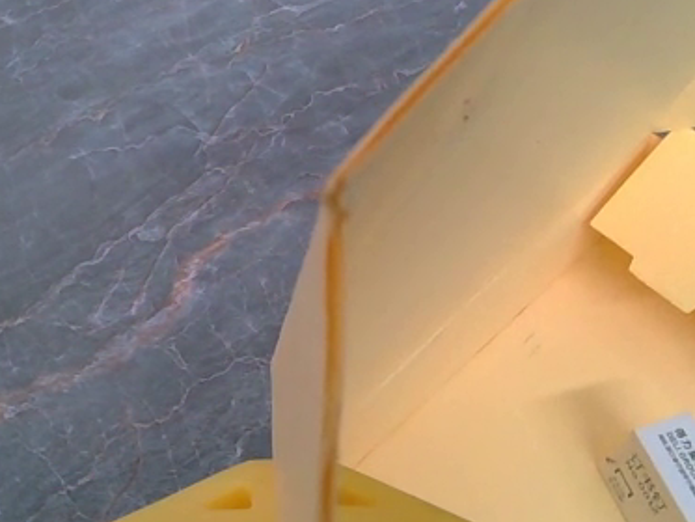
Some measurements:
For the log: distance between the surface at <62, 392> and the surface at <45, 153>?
Approx. 4.3 in.
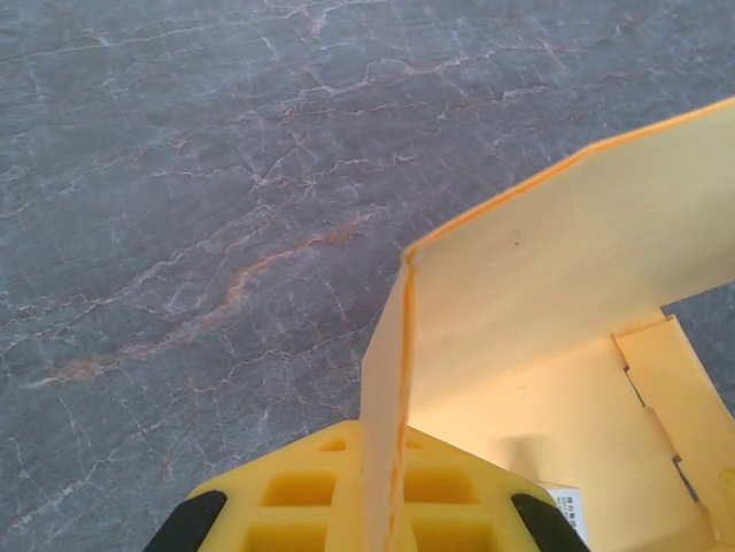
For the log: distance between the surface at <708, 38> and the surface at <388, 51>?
Approx. 10.2 in.
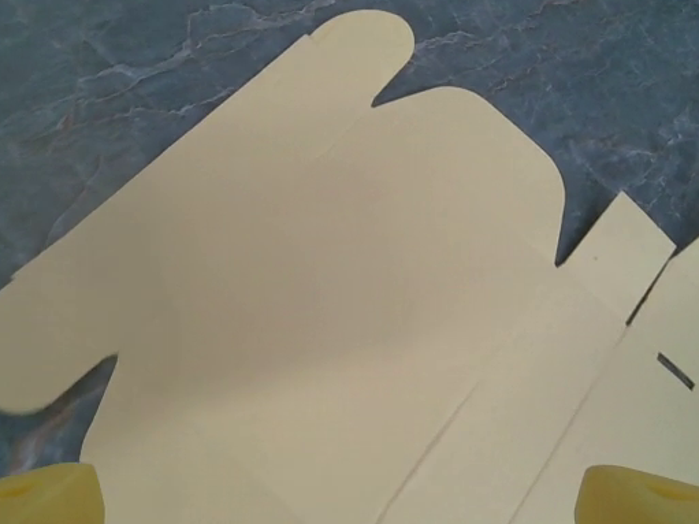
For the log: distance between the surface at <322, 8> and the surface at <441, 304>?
Approx. 5.4 in.
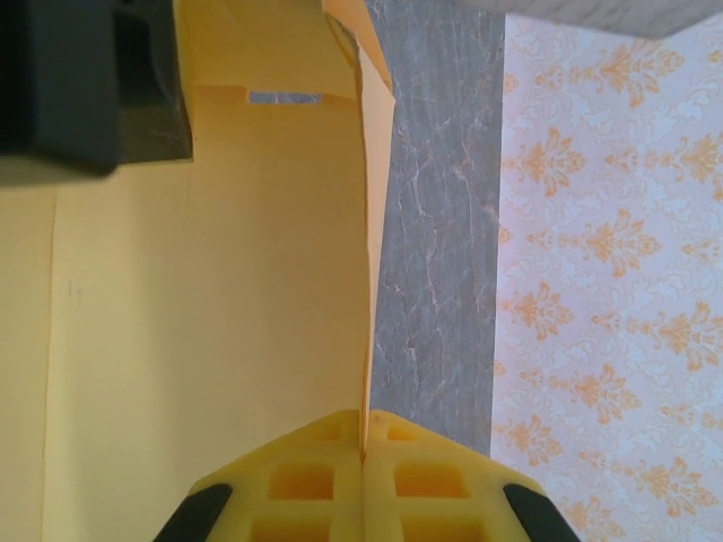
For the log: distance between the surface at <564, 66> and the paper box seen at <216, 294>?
Approx. 14.3 in.
